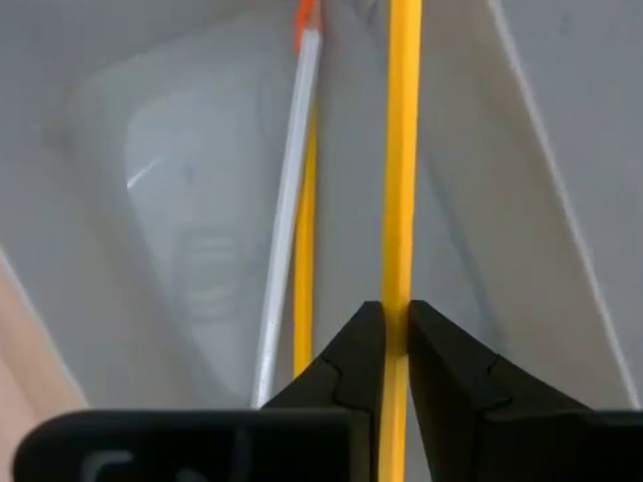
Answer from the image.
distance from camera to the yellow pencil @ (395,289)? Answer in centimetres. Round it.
Around 10 cm.
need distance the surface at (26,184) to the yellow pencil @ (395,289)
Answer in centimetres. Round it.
roughly 15 cm
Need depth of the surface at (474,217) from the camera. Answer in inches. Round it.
Looks like 6 in.
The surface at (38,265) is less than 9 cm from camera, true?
no
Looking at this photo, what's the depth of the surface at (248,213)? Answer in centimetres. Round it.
The depth is 17 cm.
